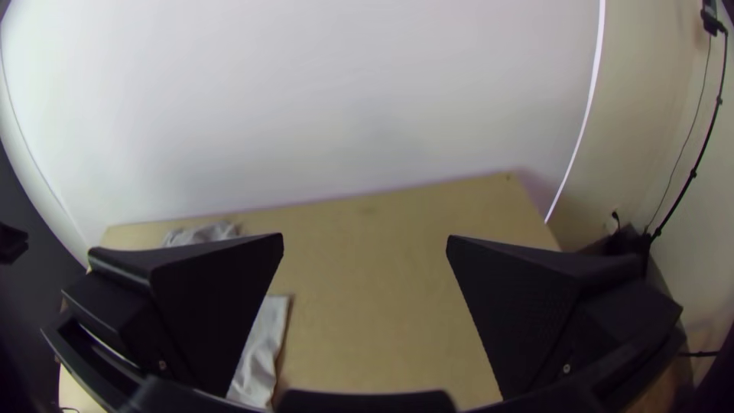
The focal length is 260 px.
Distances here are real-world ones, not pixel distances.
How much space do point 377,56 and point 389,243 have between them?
30.1 cm

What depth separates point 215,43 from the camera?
1.095 ft

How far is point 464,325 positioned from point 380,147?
0.34m

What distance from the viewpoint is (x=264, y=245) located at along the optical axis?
3.51 inches

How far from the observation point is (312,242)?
44.3cm

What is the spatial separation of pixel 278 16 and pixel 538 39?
45.6 cm

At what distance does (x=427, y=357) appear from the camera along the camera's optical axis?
26.9 cm

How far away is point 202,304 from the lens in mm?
53

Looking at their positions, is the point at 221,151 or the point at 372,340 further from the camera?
the point at 221,151

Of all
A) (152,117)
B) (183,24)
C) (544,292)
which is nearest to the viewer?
(544,292)

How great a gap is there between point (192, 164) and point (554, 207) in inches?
39.03

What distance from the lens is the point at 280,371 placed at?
27.1 centimetres

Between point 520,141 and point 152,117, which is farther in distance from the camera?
point 520,141

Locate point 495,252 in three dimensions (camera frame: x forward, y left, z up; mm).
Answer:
(70, -39, -24)

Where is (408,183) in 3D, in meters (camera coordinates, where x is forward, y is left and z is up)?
(0.544, -0.090, -0.020)

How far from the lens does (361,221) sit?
1.528ft

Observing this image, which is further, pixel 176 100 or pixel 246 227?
pixel 246 227

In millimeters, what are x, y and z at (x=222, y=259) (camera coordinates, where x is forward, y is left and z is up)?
(65, 41, -25)

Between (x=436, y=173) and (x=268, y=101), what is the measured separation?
1.162 ft

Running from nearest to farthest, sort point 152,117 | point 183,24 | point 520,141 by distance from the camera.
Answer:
point 183,24
point 152,117
point 520,141

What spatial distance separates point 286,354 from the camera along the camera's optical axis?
29.1 cm

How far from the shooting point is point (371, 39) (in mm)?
365

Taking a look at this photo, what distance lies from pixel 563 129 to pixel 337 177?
54.8cm
